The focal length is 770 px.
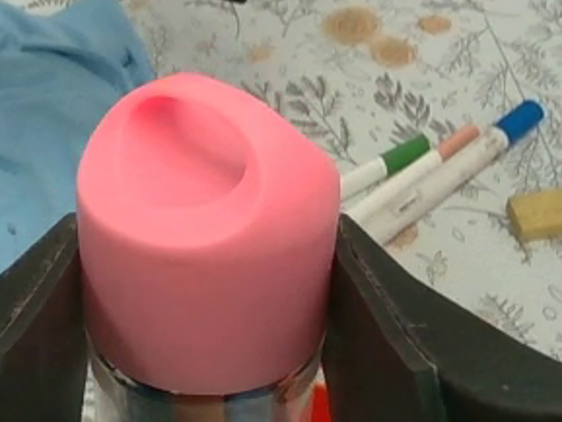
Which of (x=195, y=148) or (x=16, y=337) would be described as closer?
(x=16, y=337)

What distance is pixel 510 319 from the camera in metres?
0.379

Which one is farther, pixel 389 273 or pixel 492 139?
pixel 492 139

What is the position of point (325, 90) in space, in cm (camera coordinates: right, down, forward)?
(2.8, -7.7, 48.5)

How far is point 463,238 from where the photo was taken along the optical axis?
1.342ft

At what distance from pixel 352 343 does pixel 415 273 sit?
11.61 inches

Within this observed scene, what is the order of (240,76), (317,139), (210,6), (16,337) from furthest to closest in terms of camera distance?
(210,6) > (240,76) > (317,139) > (16,337)

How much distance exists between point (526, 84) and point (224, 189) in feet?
1.310

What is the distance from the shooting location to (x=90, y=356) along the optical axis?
0.125m

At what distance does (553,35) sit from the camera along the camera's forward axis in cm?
49.6

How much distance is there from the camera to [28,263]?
0.367ft

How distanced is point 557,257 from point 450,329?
1.072 feet

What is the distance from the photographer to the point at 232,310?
0.110 m

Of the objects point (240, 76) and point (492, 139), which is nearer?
point (492, 139)

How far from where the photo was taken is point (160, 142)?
0.118m

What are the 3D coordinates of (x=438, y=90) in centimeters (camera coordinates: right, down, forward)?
(9.6, -7.5, 47.5)

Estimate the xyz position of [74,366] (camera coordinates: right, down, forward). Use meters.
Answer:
(-0.031, 0.023, 0.115)

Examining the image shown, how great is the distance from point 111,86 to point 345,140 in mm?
148

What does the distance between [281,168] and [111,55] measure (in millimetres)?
418

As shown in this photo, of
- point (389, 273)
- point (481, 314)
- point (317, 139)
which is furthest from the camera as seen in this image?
point (317, 139)

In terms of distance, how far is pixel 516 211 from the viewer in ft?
1.318

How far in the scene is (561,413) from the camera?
0.148 feet
